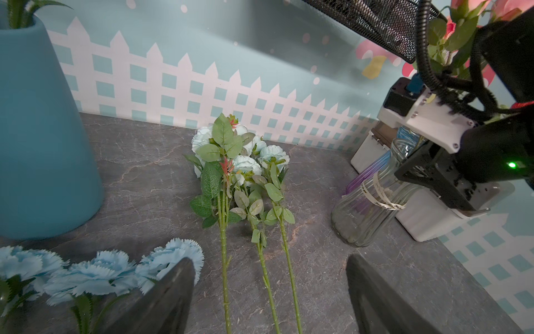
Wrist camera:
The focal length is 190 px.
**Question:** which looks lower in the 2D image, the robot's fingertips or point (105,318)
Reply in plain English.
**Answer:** In the 2D image, point (105,318) appears lower than the robot's fingertips.

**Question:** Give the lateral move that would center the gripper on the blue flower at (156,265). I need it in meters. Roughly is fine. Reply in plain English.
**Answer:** Lining my fingers up with the blue flower at (156,265) takes a sideways move of 0.12m to the left.

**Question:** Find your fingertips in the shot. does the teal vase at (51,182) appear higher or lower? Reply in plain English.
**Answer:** In the shot, the teal vase at (51,182) appears higher than the fingertips.

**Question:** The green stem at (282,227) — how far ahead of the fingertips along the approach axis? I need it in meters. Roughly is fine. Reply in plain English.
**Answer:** Counting only the direction the gripper points, the green stem at (282,227) is ahead of the jaw tips by 0.18m.

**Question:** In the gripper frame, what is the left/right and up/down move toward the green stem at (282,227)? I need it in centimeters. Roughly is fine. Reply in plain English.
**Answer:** The sideways and vertical offset from the gripper's axis to the green stem at (282,227) is 2cm to the right and 16cm down.

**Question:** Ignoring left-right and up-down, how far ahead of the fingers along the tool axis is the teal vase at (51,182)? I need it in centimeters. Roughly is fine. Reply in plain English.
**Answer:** For the fingertips to be even with the teal vase at (51,182), the arm must advance 10cm.

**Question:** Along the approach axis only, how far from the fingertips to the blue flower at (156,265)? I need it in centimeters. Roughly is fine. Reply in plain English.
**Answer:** The axial distance from the jaws to the blue flower at (156,265) is 7cm.

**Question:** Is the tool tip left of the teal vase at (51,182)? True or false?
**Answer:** false

